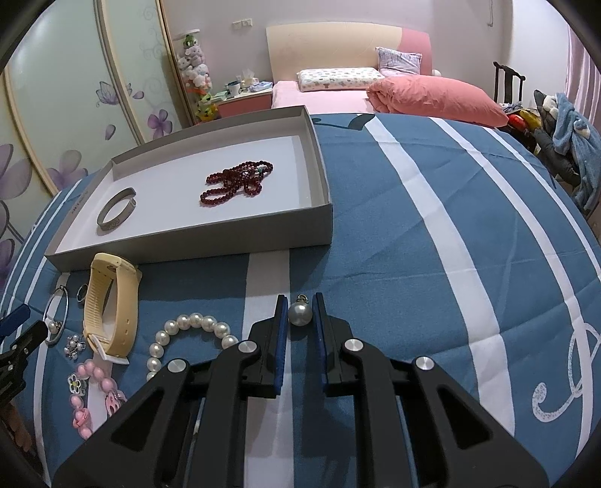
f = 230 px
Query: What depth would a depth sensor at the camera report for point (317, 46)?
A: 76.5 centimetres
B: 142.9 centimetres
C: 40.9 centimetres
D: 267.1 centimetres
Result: B
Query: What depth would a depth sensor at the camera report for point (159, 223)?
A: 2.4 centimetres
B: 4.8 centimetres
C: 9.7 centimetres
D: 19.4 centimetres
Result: D
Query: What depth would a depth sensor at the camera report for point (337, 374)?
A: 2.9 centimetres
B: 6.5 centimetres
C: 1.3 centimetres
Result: B
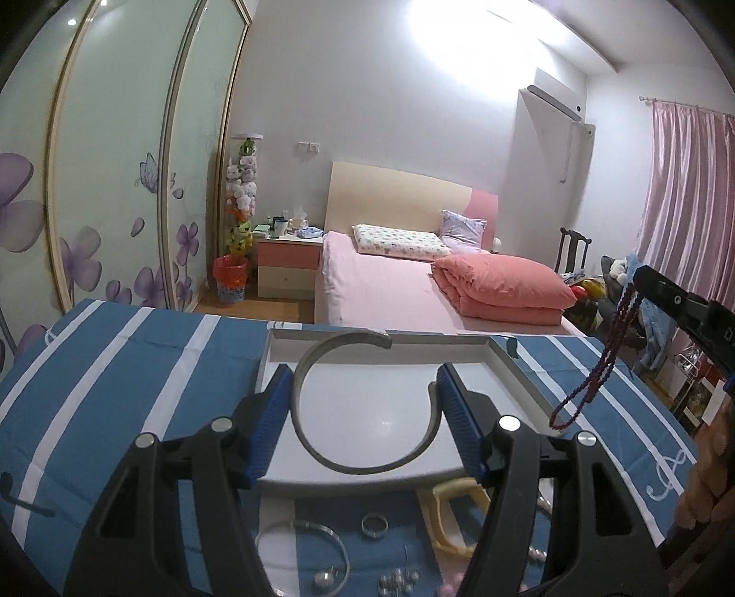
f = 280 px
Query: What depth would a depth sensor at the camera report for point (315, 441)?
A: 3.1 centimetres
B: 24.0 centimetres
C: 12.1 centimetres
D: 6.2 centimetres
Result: B
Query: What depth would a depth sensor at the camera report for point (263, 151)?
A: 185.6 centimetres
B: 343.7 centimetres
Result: A
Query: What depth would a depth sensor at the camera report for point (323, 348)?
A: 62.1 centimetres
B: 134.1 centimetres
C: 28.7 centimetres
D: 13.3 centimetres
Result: D
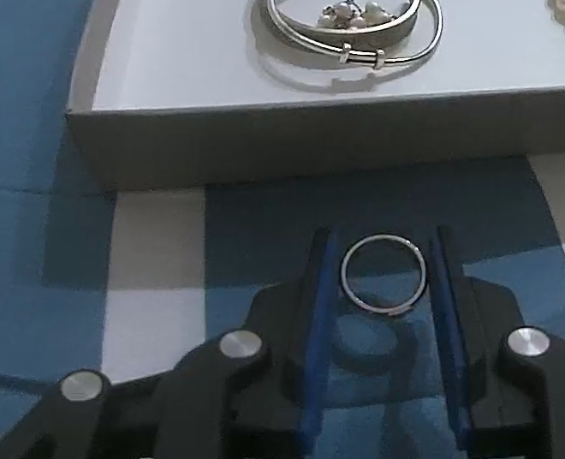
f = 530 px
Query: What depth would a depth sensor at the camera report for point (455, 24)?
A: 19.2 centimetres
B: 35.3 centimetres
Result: A
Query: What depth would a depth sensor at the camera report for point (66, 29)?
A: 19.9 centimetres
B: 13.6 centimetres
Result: A
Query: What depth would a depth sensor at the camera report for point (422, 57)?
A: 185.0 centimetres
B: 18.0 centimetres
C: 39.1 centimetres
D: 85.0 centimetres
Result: B
